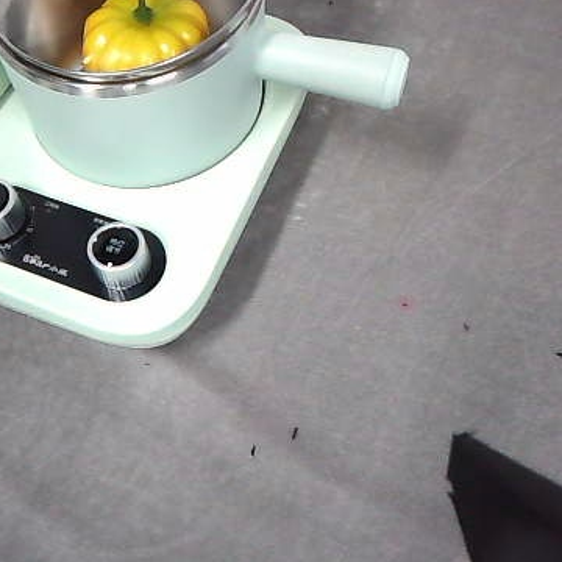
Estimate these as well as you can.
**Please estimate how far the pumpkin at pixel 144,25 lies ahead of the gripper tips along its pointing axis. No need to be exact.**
Approx. 0.35 meters

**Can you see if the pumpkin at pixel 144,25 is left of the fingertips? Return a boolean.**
True

